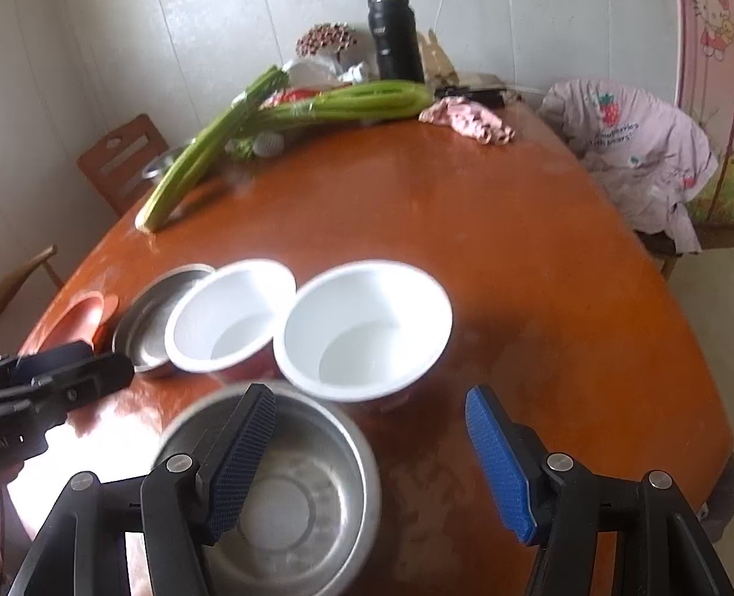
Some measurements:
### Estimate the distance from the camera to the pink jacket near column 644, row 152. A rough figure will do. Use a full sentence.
The pink jacket near column 644, row 152 sits about 832 millimeters away.

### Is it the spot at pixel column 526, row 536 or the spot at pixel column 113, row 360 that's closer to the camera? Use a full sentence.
The spot at pixel column 526, row 536 is closer to the camera.

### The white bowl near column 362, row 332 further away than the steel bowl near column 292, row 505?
yes

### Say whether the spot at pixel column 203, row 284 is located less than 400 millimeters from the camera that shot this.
yes

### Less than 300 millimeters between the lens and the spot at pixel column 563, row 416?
yes

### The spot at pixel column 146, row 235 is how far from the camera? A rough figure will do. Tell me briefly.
About 520 millimeters.

